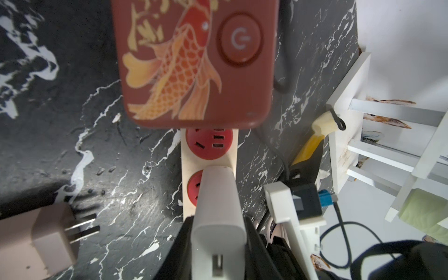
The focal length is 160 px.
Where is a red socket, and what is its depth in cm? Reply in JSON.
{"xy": [193, 191], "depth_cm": 12.9}
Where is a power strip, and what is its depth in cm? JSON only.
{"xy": [209, 152], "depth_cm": 12.3}
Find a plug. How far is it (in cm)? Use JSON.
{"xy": [218, 206], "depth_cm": 8.1}
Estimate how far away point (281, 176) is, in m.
0.310
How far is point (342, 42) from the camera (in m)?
0.282
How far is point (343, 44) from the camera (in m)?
0.289
